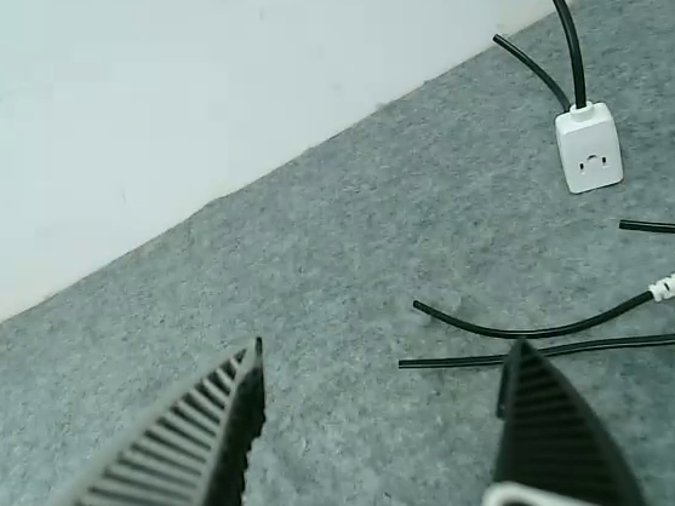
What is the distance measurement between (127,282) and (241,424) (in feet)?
1.428

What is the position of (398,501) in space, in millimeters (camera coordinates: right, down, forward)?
(29, 119, 263)

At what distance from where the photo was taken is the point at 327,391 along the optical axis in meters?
0.323

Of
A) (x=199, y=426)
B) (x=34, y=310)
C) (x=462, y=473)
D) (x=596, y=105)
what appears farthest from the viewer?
(x=34, y=310)

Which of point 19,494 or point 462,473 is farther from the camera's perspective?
point 19,494

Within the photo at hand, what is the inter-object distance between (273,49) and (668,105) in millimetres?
297

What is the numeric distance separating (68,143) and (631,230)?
43.3cm

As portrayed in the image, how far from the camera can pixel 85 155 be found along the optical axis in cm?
47.7

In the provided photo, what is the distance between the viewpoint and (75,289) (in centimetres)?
53.2

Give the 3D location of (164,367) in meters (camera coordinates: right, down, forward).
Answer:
(-0.128, 0.085, 0.400)

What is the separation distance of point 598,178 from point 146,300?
1.176 feet

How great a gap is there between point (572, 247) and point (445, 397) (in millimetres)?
115

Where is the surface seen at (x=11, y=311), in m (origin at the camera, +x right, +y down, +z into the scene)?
(-0.331, 0.060, 0.548)

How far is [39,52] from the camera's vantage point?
422 mm

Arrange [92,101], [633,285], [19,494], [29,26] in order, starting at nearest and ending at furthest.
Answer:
[633,285] < [19,494] < [29,26] < [92,101]

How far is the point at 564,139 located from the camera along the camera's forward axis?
12.50 inches

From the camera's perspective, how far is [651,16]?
16.96 inches

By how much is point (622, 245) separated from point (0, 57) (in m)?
0.456

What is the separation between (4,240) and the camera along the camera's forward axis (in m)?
0.503

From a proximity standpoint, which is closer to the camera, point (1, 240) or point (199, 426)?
point (199, 426)

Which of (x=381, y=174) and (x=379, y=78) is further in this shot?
(x=379, y=78)

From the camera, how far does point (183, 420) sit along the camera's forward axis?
3.72 inches

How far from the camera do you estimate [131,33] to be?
1.410 ft
